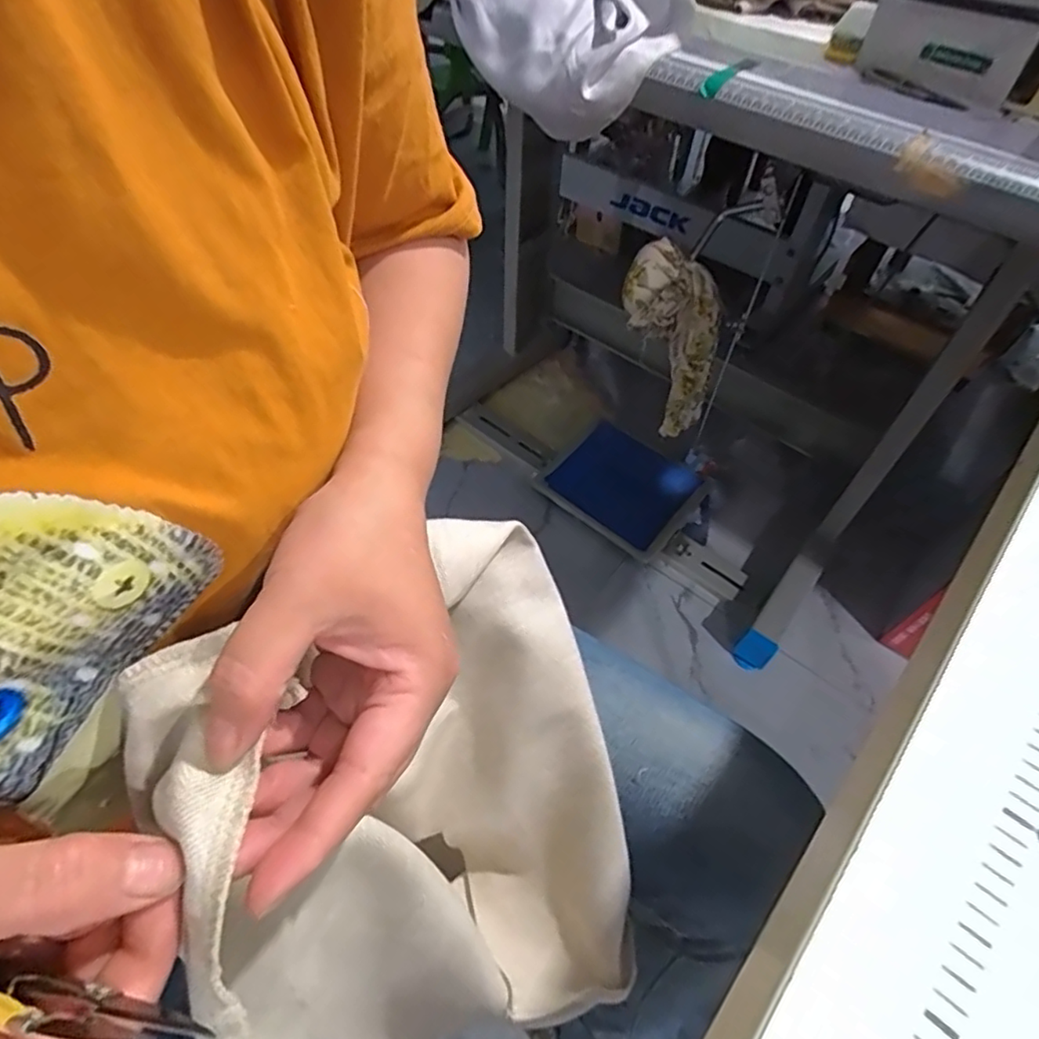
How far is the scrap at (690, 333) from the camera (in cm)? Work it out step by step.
Opposite edges: (651, 241), (700, 416)
Real size ≈ 22.7 cm
Apparent size = √((700 - 651)² + (416 - 241)²) = 182 px
Focal length ≈ 610 px
Distance from the camera = focal length · real size / apparent size = 610 · 22.7 / 182 = 76.1 cm
